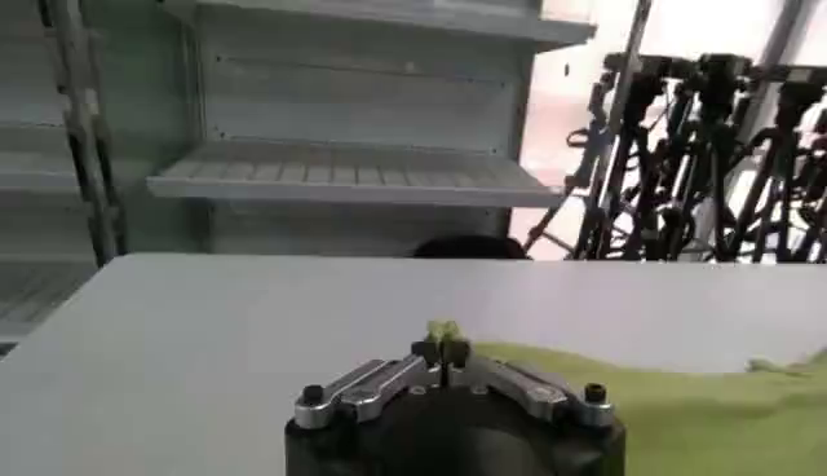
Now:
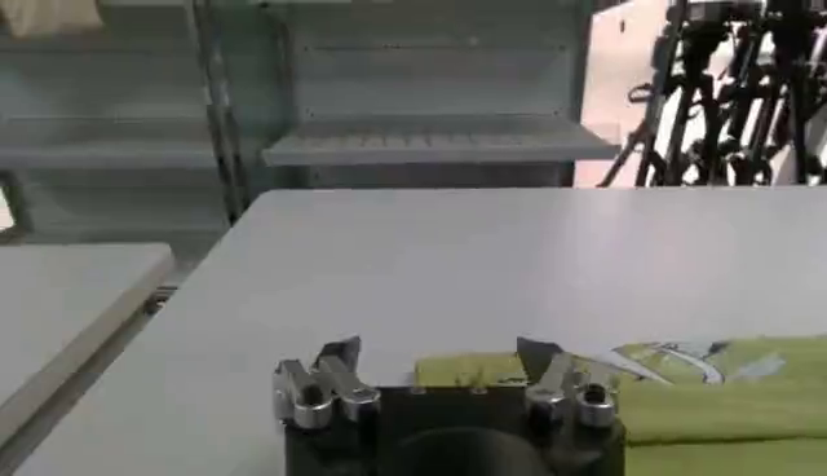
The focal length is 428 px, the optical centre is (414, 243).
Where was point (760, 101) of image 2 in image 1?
[688, 156]
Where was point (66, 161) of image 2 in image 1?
out of view
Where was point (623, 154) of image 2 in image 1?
[560, 199]
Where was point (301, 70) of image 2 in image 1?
[211, 82]
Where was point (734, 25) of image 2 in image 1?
[670, 81]
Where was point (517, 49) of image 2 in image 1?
[457, 82]
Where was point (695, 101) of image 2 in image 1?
[633, 153]
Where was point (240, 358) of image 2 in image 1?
out of view
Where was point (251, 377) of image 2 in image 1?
out of view
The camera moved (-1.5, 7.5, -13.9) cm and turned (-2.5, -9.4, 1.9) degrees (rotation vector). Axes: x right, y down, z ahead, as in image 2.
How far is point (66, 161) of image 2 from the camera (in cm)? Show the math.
In image 1: out of view, so can't triangulate
Depth by eye ≈ 105.8 cm
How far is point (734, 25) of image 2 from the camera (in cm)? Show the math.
In image 1: (670, 81)
Lens distortion: small
Without the rotation = (670, 81) rotated by (2.5, 9.4, -1.9) degrees = (776, 26)
Disparity in x = 776 − 734 = 42 px
Pixels from centre = 776 − 414 = 362 px
Depth = (focal length × move right − pixels from centre × move ahead) ÷ disparity = (428 × (-1.5) − 362 × (-13.9)) ÷ 42 = (-642 − (-5031.8)) ÷ 42 = 4389.8 ÷ 42 = 104.5 cm
